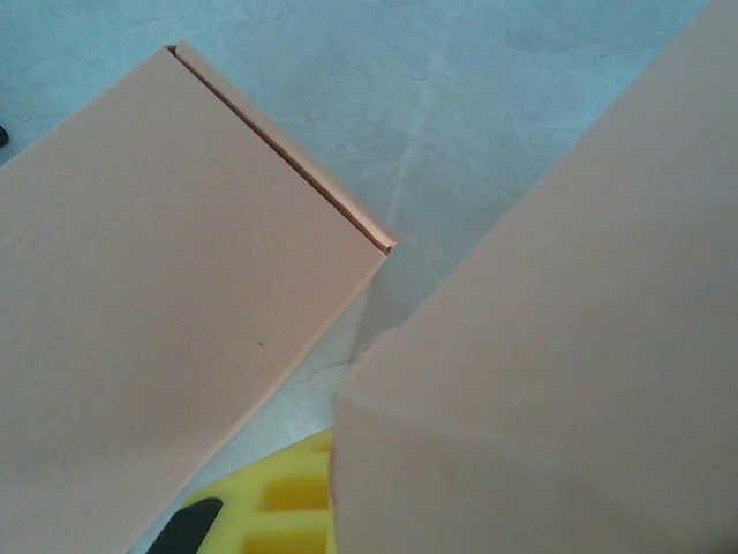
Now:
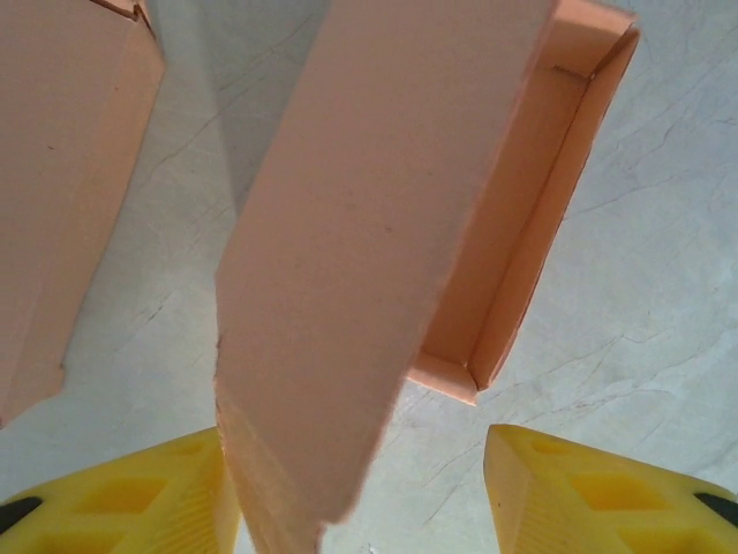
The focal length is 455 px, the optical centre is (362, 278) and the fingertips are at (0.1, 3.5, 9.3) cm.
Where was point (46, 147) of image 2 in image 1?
[257, 342]
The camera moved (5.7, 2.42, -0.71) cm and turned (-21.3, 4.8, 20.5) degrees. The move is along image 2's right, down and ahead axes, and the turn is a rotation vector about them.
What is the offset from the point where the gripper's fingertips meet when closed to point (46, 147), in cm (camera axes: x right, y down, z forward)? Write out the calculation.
Same point in image 1: (257, 342)
Lens distortion: small
Without the rotation = (257, 342) rotated by (21.3, -4.8, -20.5) degrees = (216, 215)
Parallax in x = 216 - 46 = 170 px
Pixels from centre = 216 - 362 = -146 px
Depth = (focal length * move right - pixels from centre * move ahead) / parallax = (455 * 5.7 - (-146) * (-0.71)) / 170 = (2593.5 - 103.66) / 170 = 2489.84 / 170 = 14.6 cm
Right of the camera ~ -10.3 cm
Down from the camera ~ -4.3 cm
Offset = (right, down, depth) - fingertips = (-10.3, -4.3, 14.6) - (0.1, 3.5, 9.3) = (-10.4, -7.8, 5.3) cm
Between the fingers? no
